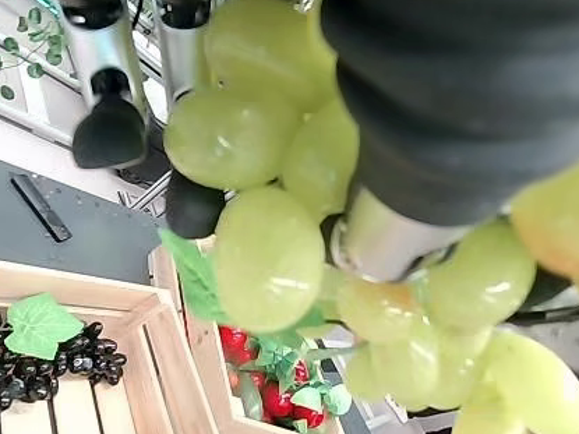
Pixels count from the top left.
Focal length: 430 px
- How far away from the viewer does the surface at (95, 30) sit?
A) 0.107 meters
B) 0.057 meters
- A
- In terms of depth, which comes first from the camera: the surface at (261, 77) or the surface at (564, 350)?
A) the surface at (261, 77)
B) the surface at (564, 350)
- A
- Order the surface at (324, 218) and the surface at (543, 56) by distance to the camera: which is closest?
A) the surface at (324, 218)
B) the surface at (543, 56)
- B
